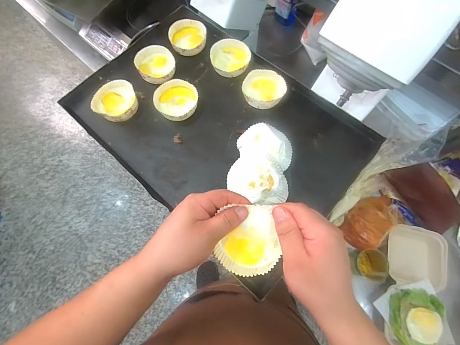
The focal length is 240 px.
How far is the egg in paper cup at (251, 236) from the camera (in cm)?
31.1
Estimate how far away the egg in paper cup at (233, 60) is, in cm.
56.9
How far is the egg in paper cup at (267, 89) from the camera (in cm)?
53.7
